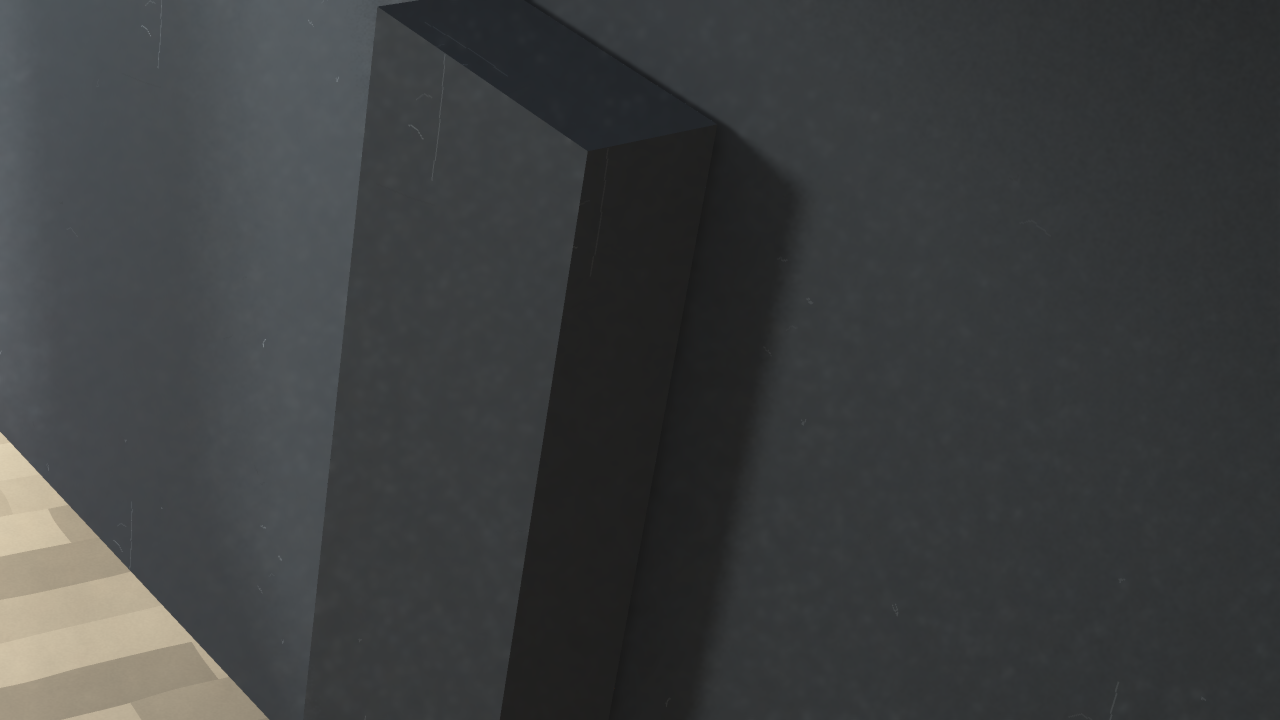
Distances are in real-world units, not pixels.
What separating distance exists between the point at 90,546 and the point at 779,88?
1.379 feet

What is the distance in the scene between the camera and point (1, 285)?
23.27 inches

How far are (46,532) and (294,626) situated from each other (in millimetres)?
240

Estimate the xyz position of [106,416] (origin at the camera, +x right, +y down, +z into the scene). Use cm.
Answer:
(-12.2, 1.3, 56.1)

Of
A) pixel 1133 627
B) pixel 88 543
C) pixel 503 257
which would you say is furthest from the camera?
pixel 88 543

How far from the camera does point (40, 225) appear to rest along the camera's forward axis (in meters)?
0.567

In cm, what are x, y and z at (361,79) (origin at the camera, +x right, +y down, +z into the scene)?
(-5.1, -5.1, 44.8)

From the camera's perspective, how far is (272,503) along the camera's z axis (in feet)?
1.669

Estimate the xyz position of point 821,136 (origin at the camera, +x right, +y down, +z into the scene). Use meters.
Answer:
(0.026, -0.032, 0.356)

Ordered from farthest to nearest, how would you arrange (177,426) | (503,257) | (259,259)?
(177,426) → (259,259) → (503,257)

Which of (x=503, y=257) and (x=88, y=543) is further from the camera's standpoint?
(x=88, y=543)

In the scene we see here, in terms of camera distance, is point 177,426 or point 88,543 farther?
point 88,543

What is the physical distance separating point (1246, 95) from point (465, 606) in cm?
16.8

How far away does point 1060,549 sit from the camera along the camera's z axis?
13.24 inches

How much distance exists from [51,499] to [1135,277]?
495 mm

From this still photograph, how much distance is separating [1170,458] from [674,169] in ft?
0.301

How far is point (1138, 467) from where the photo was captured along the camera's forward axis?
1.057 ft

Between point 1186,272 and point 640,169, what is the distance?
0.296 feet

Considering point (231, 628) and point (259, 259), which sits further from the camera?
point (231, 628)

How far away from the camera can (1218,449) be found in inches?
12.25

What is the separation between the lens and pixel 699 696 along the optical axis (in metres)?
0.408

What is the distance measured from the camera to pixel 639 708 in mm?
422

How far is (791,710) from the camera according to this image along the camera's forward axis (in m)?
0.390
